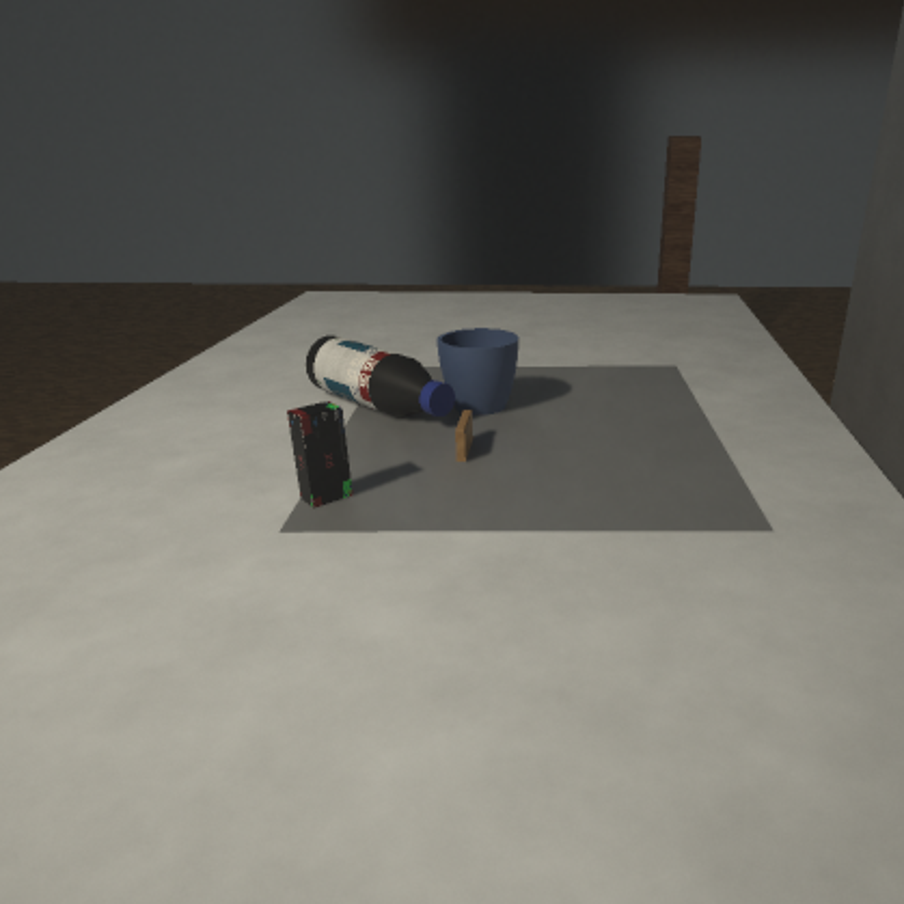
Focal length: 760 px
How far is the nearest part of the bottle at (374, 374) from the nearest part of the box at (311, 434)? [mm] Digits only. 122
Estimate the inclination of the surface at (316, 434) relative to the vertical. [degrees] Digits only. 0
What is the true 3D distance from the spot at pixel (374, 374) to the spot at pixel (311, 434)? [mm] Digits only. 179
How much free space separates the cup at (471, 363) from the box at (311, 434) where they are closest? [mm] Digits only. 167
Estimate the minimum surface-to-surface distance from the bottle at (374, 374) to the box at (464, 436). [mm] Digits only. 30
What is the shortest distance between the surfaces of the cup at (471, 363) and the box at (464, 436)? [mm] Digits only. 50
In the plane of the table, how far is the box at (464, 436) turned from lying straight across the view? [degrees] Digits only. 82
